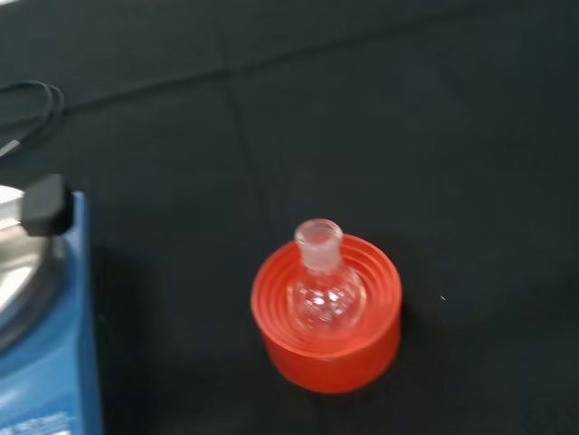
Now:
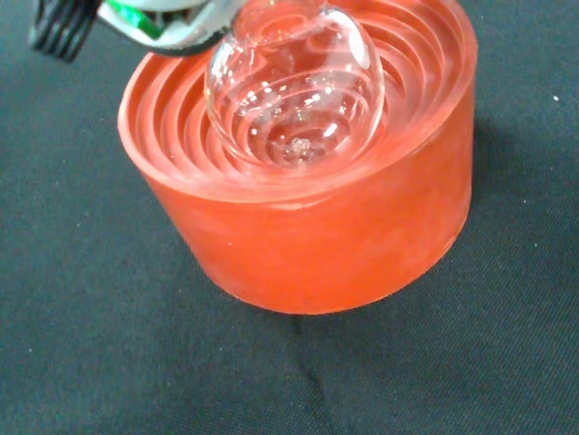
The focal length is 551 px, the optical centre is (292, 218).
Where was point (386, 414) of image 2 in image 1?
out of view
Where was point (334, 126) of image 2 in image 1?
[341, 317]
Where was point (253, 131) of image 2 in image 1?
[308, 315]
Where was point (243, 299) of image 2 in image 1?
[295, 383]
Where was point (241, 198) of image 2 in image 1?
[307, 354]
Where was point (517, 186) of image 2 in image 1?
[419, 343]
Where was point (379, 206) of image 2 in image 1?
[358, 360]
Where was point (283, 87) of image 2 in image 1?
[323, 299]
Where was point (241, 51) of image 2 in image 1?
[308, 285]
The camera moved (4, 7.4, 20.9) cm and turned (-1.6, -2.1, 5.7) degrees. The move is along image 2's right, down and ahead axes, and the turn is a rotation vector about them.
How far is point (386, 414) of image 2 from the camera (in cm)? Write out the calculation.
In image 1: out of view, so can't triangulate
Depth by eye ≈ 13.5 cm
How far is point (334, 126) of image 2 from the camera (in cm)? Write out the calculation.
In image 1: (341, 317)
Lens distortion: small
Corrected for the turn = (341, 317) rotated by (1.6, 2.1, -5.7) degrees = (370, 295)
Parallax in y = 295 - 126 = 169 px
Pixels from centre = 295 - 218 = 77 px
Depth = (focal length * move down - pixels from centre * move ahead) / parallax = (551 * 7.4 - 77 * 20.9) / 169 = (4077.4 - 1609.3) / 169 = 2468.1 / 169 = 14.6 cm
